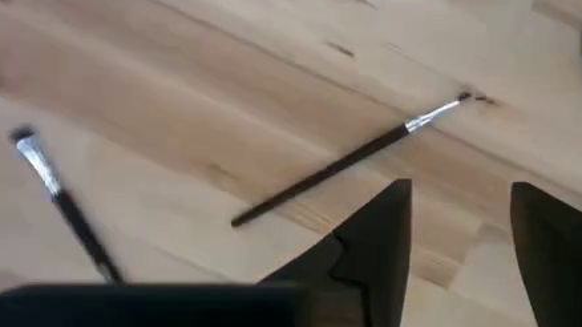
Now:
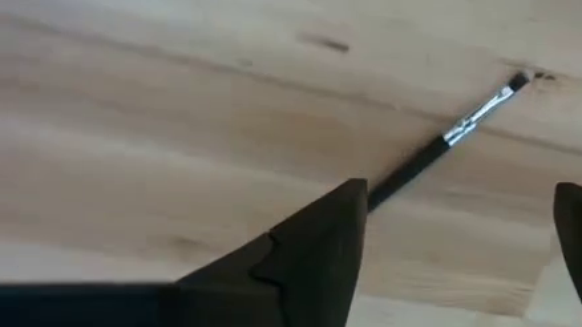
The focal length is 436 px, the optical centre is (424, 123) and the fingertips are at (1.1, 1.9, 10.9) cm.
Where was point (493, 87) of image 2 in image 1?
[446, 98]
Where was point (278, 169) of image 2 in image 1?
[287, 128]
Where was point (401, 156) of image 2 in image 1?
[373, 134]
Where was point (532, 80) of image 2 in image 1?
[474, 98]
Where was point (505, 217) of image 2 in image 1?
[441, 198]
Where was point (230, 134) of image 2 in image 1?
[264, 98]
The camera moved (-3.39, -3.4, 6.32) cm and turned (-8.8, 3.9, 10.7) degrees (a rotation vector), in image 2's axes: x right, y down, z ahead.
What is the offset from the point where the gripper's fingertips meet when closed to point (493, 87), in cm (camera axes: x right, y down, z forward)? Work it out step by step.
In image 1: (446, 98)
Lens distortion: small
Corrected for the turn = (446, 98) rotated by (8.8, -3.9, -10.7) degrees = (405, 29)
Disparity in x = 405 - 493 = -88 px
Pixels from centre = 405 - 424 = -19 px
Depth = (focal length * move right - pixels from centre * move ahead) / disparity = (436 * (-3.39) - (-19) * 6.32) / (-88) = (-1478.04 - (-120.08)) / (-88) = -1357.96 / (-88) = 15.4 cm
Right of the camera = (x - centre x) * depth / focal length = (493 - 424) * 15.4 / 436 = 2.4 cm
Down from the camera = (y - centre y) * depth / focal length = (87 - 123) * 15.4 / 436 = -1.3 cm
Offset = (right, down, depth) - fingertips = (2.4, -1.3, 15.4) - (1.1, 1.9, 10.9) = (1.3, -3.2, 4.5) cm
If I closed now, would that point be between the fingertips? no
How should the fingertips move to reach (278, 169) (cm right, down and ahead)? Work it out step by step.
In image 1: (287, 128)
Lens distortion: small
Corrected for the turn = (287, 128) rotated by (8.8, -3.9, -10.7) degrees = (250, 89)
Disparity in y = 89 - 169 = -80 px
Pixels from centre = 89 - 123 = -34 px
Depth = (focal length * move down - pixels from centre * move ahead) / disparity = (436 * (-3.4) - (-34) * 6.32) / (-80) = (-1482.4 - (-214.88)) / (-80) = -1267.52 / (-80) = 15.8 cm
Right of the camera = (x - centre x) * depth / focal length = (278 - 424) * 15.8 / 436 = -5.3 cm
Down from the camera = (y - centre y) * depth / focal length = (169 - 123) * 15.8 / 436 = 1.7 cm
Offset = (right, down, depth) - fingertips = (-5.3, 1.7, 15.8) - (1.1, 1.9, 10.9) = (-6.4, -0.2, 4.9) cm
If I closed now, would that point be between the fingertips? no
